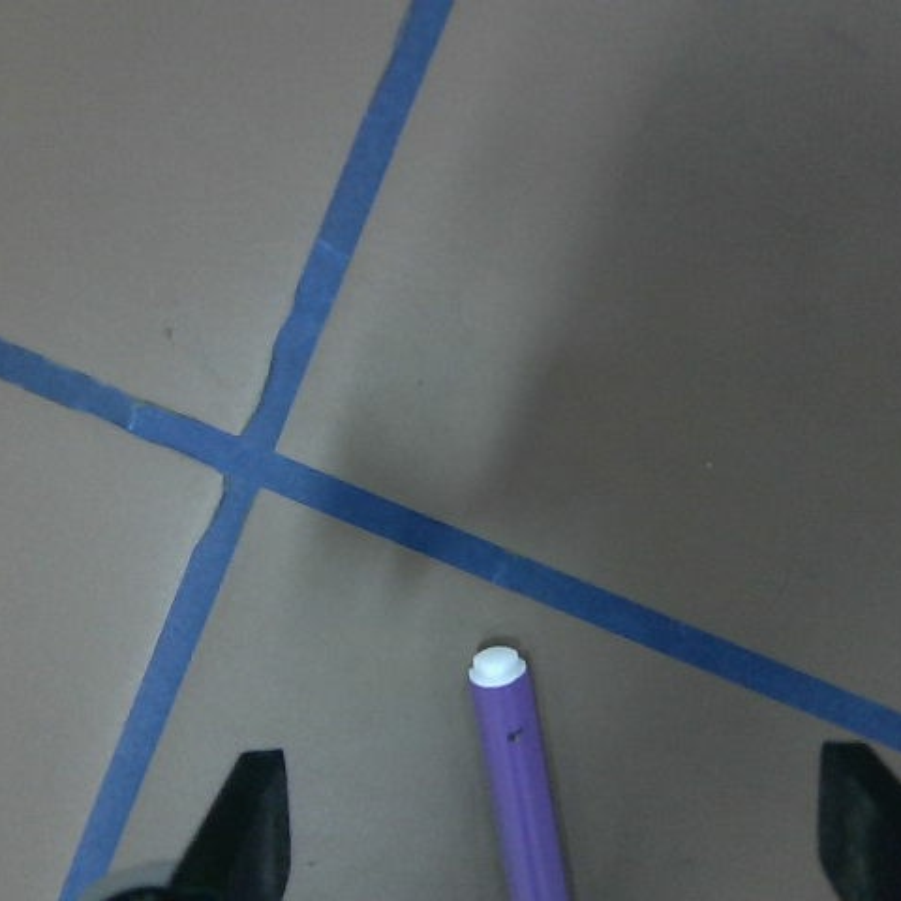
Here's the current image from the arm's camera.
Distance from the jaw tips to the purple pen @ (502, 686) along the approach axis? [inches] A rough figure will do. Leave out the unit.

2

